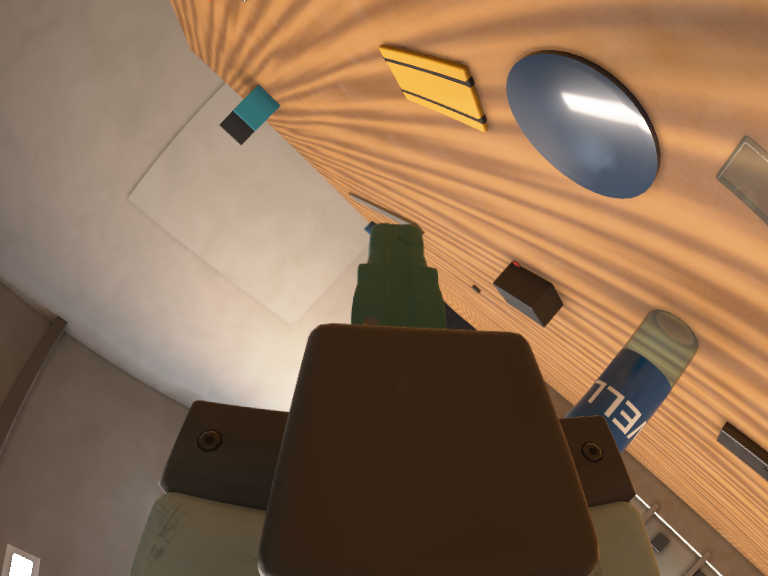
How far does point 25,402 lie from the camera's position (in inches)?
64.56

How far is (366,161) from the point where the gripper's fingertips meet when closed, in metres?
0.56

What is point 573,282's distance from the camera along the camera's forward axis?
372mm

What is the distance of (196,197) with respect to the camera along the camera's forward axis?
257.7 centimetres

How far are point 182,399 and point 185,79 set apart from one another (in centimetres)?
281.3

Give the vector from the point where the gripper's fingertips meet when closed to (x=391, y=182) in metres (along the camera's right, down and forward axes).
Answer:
(0.009, -0.173, 0.510)

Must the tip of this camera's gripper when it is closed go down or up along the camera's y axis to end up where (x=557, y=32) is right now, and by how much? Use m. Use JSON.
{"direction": "up", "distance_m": 0.095}

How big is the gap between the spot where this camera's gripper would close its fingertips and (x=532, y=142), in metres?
0.13

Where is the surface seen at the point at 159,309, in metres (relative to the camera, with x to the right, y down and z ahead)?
(-1.882, 0.180, 2.794)

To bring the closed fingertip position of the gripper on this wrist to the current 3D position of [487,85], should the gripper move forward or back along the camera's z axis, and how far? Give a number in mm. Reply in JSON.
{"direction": "forward", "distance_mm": 45}

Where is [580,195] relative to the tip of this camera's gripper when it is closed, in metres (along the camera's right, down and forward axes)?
(0.131, -0.043, 0.066)

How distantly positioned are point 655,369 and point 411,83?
0.953 ft

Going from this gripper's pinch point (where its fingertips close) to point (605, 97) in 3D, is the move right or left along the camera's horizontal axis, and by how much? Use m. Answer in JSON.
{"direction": "right", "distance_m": 0.096}

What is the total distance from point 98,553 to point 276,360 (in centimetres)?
234.0

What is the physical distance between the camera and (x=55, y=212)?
6.959ft

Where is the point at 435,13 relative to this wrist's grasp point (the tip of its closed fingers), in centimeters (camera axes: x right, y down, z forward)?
(2.5, -14.1, 1.5)

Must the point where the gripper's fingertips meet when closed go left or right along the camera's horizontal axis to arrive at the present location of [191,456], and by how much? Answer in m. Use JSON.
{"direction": "left", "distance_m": 0.037}

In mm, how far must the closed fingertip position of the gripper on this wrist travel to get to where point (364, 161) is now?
577

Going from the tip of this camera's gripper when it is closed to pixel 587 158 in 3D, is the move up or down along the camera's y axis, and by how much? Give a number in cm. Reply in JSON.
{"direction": "up", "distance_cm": 5.3}

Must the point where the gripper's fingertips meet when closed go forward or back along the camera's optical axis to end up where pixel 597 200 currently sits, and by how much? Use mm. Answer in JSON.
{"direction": "forward", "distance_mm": 53}
